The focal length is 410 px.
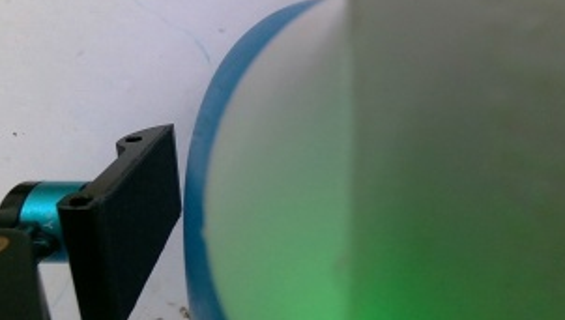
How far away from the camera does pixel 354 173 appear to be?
0.218 metres

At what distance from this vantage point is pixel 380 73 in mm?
226

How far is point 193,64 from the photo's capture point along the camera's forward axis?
0.754 feet

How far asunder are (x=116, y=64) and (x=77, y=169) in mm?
62

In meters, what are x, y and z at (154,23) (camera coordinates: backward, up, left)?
(-0.235, 0.080, 0.075)

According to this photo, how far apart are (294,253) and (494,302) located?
10.3 cm

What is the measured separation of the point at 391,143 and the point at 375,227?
46 millimetres

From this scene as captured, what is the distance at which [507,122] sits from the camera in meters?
0.216

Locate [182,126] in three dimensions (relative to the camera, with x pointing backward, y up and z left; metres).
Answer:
(-0.224, 0.019, 0.055)

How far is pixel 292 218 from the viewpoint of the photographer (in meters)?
0.213

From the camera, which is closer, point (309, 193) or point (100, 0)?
point (309, 193)

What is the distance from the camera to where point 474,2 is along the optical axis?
22.7 centimetres

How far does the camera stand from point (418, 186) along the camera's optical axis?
0.706ft

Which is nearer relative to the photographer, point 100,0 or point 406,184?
point 406,184

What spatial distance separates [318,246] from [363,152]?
0.055 m

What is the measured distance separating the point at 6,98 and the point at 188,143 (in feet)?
0.356

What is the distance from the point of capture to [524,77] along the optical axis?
0.218 metres

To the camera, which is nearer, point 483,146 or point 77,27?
point 483,146

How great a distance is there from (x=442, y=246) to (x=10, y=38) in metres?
0.270

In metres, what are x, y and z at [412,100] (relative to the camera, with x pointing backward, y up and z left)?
(-0.222, 0.033, -0.072)

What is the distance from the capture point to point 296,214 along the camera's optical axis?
0.700ft
